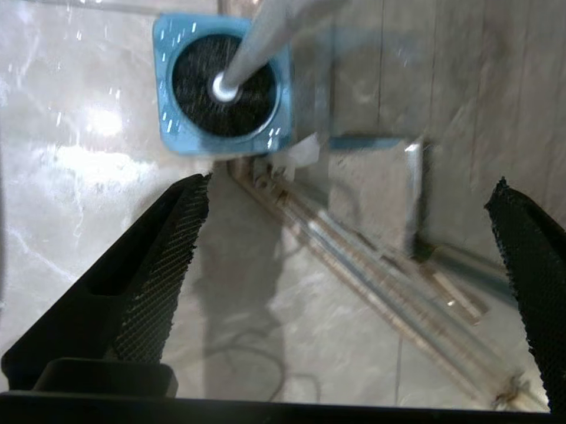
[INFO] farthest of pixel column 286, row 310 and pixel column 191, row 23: pixel column 286, row 310
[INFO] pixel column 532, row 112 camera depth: 21.9 in
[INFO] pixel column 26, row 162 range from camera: 16.4 in
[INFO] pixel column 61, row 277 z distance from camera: 17.7 in
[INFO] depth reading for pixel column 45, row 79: 16.0 in
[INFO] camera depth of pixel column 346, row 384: 22.7 in
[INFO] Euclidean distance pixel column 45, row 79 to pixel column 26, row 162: 3.5 in
